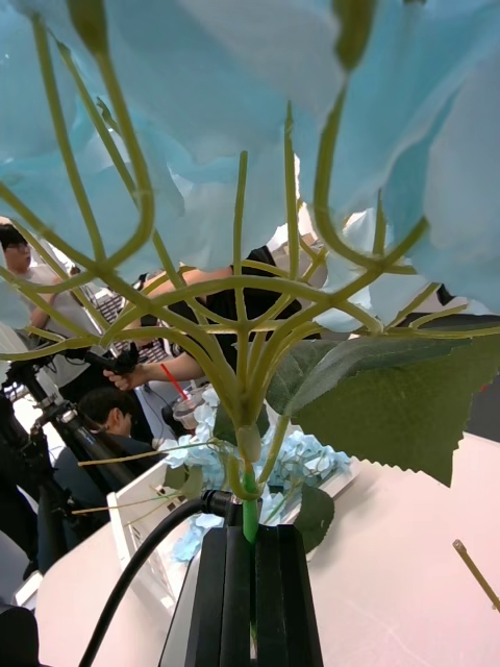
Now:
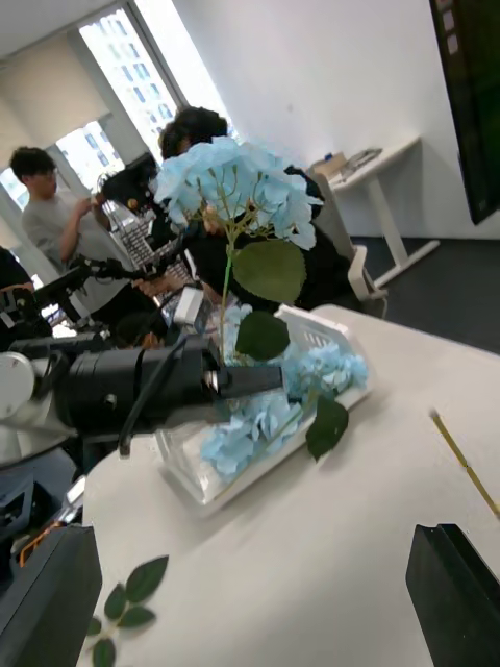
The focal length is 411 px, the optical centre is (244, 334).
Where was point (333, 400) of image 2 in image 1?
[317, 488]
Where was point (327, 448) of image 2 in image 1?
[314, 544]
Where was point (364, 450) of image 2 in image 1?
[353, 545]
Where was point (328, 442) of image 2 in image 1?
[314, 537]
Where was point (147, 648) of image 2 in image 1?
out of view
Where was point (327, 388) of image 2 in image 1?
[310, 474]
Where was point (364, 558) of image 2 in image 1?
out of view
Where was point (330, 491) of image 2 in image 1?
[320, 596]
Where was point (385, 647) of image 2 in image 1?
out of view
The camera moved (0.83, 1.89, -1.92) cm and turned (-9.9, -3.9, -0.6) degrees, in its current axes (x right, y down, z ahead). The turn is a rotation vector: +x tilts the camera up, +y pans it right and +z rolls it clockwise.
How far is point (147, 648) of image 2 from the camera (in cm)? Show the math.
Match in image 1: out of view, so can't triangulate
Depth by eye: about 49.9 cm
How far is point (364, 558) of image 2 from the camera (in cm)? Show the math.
Match in image 1: out of view, so can't triangulate
Depth by eye: about 45.7 cm
